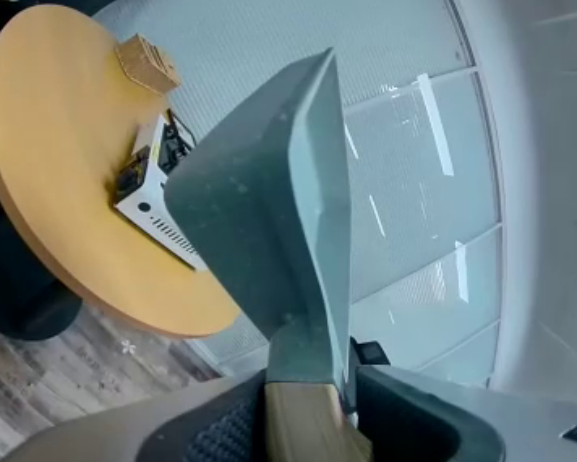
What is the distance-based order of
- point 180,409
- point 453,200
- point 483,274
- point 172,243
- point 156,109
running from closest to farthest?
point 180,409
point 172,243
point 156,109
point 453,200
point 483,274

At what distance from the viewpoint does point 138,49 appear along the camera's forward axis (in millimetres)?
606

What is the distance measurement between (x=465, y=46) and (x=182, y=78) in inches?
59.07

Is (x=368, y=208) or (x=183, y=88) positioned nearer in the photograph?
(x=183, y=88)

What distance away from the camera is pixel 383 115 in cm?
111.6

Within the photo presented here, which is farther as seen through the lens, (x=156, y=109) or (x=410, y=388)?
(x=156, y=109)

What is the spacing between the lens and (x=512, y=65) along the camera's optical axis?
1035 millimetres

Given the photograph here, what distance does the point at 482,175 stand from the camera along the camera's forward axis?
125.7 centimetres

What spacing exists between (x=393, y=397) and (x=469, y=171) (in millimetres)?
1631

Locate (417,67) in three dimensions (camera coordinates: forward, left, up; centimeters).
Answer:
(104.5, -63.9, 86.3)

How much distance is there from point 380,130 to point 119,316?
1254 mm

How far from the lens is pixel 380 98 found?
1.088m

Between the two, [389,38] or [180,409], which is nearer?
[180,409]

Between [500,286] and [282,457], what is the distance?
7.664 ft

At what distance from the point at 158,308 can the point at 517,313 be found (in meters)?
2.872

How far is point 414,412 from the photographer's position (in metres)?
0.059

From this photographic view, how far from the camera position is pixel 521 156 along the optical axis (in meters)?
1.228

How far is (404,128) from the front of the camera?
1143 mm

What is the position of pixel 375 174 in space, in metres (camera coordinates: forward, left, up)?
(1.207, -0.443, 0.300)

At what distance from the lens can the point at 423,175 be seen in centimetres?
123.1

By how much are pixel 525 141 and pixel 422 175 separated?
3.042 feet

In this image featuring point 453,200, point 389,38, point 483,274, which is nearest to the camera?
point 389,38

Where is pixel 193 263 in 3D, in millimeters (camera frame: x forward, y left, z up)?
(526, 210, -69)
